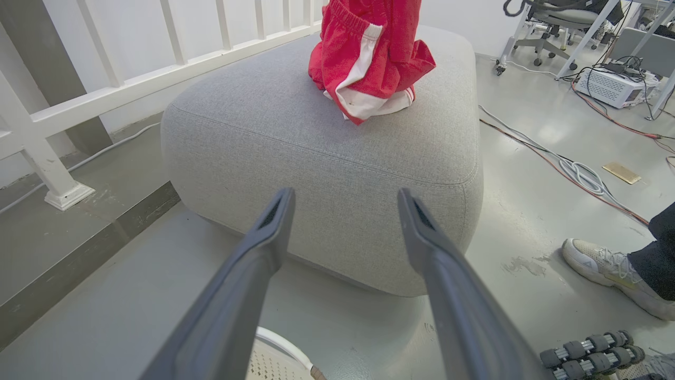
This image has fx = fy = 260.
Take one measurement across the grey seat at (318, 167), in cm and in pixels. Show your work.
Actual size ~ 51.8 cm
Endpoints: (170, 178), (481, 155)
Size in the image = sqrt((481 - 170)**2 + (178 - 155)**2) = 312 px
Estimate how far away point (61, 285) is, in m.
0.439
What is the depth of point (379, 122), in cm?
36.4
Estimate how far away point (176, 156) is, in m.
0.420
